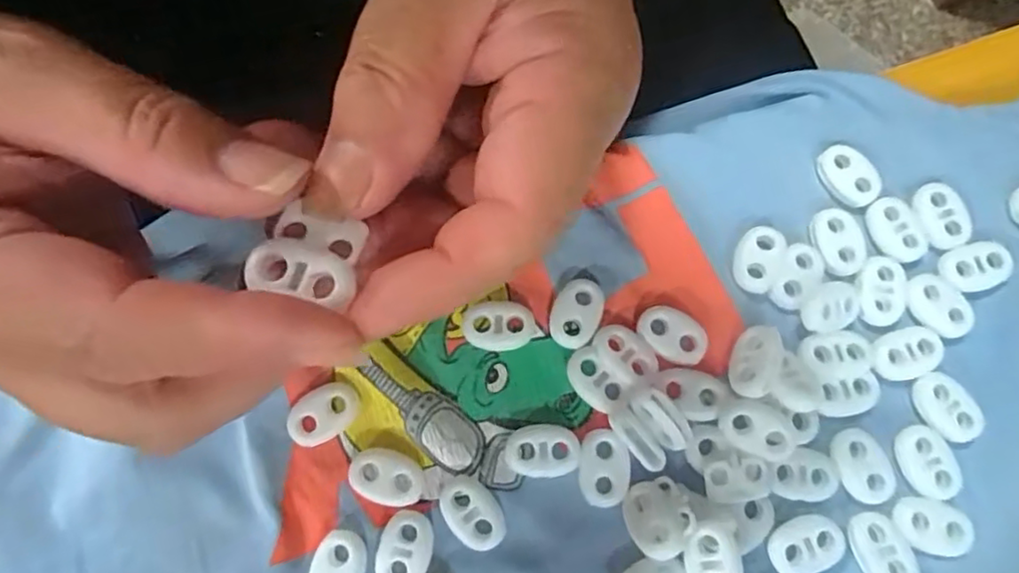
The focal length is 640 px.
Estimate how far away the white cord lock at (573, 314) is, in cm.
20.0
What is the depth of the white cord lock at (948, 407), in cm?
19.6
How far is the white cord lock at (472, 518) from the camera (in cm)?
18.7
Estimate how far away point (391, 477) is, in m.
0.186
